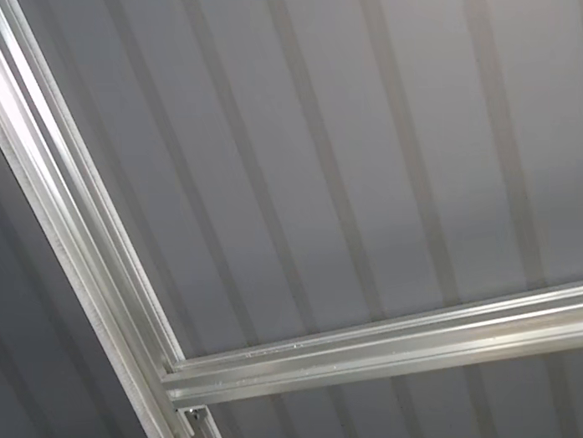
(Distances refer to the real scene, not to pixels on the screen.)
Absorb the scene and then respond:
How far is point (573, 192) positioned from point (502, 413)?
16.4cm

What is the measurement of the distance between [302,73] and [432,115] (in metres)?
0.089

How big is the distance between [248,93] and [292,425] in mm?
265

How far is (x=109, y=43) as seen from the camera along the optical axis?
42.8cm

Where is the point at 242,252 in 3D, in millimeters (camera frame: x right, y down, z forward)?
(-39, 27, 447)

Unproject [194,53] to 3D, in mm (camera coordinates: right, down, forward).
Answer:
(-67, -103, 410)

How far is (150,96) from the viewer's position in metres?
0.430

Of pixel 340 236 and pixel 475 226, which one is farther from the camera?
pixel 340 236

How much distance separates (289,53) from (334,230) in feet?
0.381

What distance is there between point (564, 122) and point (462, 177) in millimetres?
63

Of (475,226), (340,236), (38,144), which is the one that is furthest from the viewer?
(38,144)

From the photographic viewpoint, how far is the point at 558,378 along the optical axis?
393 mm

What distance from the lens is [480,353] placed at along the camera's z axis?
1.271 feet

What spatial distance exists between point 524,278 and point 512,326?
31 mm

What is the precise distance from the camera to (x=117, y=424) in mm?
459

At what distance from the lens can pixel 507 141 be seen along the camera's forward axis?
36.2 centimetres

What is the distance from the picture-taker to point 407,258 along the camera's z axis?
0.405 meters

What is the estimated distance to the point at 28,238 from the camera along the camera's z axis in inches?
17.13

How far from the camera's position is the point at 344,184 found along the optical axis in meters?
0.405

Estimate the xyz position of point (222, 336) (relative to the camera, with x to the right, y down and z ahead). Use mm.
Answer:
(-59, 97, 478)

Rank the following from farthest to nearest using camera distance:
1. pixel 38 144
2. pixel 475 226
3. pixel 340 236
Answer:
pixel 38 144
pixel 340 236
pixel 475 226

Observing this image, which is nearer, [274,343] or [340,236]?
[340,236]

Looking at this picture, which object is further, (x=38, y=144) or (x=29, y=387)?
(x=38, y=144)
